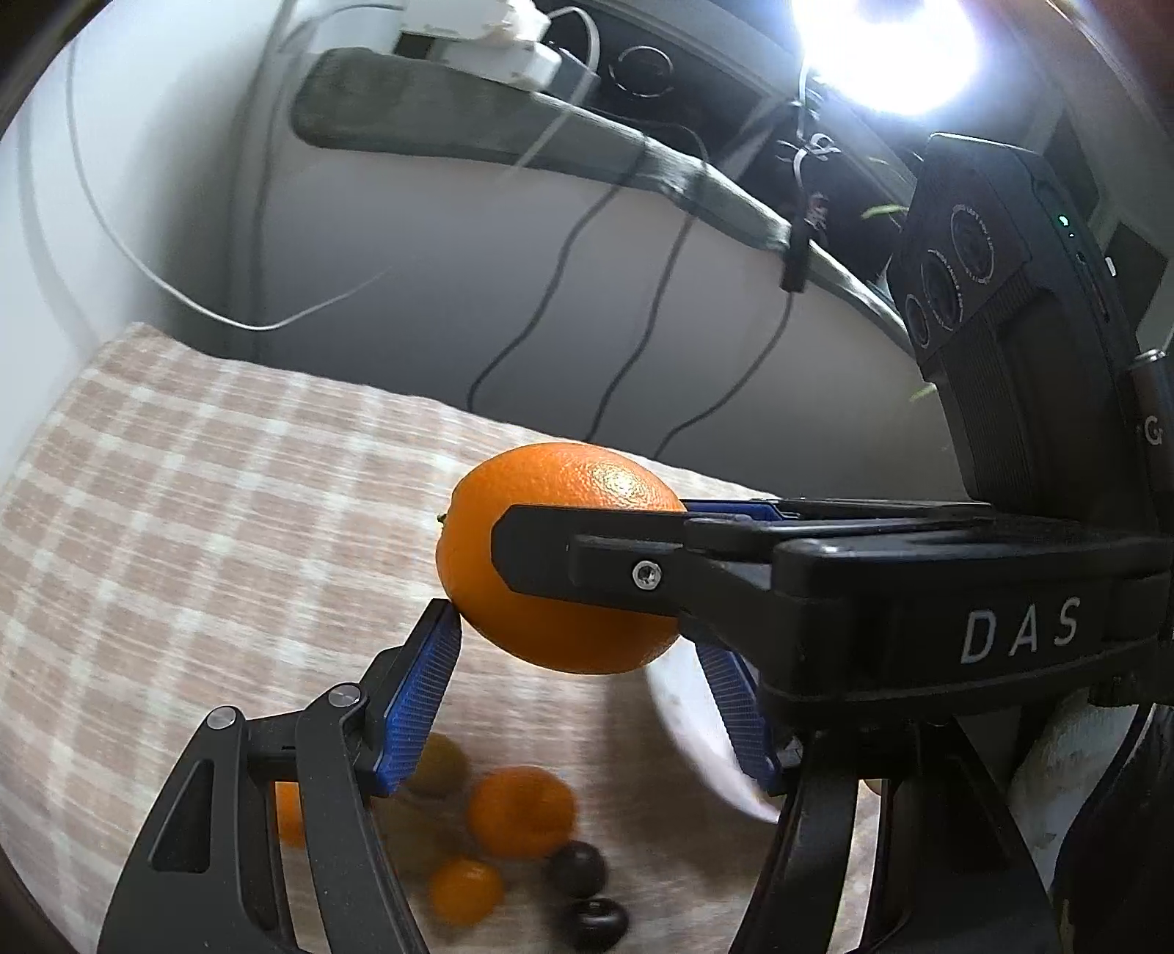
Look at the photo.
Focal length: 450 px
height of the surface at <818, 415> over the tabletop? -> It's 28mm up.
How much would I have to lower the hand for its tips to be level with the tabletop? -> The tips are 73mm up.
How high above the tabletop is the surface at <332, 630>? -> It's 0mm up.
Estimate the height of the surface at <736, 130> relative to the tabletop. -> Its height is 247mm.
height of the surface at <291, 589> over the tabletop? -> It's 0mm up.
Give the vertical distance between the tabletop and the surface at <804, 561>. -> Its height is 159mm.
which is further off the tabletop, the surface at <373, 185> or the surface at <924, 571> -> It's the surface at <924, 571>.
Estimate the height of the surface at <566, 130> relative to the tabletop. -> Its height is 165mm.
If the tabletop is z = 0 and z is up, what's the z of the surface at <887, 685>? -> It's 156mm up.
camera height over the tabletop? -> The camera is at 182mm.
